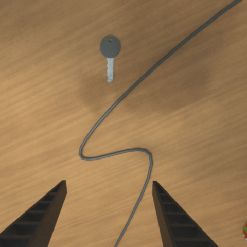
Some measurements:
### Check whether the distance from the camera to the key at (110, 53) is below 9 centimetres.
no

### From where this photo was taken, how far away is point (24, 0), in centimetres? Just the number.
20.0

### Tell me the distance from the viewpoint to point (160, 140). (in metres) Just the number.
0.263

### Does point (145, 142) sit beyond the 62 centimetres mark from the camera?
no

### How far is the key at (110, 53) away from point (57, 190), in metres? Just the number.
0.157

